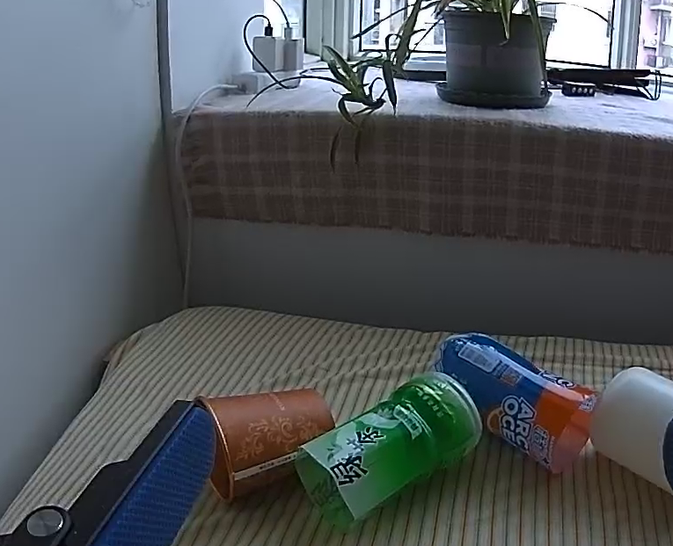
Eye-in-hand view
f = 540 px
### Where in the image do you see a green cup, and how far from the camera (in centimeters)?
(389, 462), 31.2 cm

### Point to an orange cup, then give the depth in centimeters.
(267, 437), 33.2 cm

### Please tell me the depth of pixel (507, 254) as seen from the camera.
roughly 58.0 cm

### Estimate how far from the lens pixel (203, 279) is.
roughly 70.1 cm

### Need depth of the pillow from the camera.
This image doesn't seem to have a pillow in it.

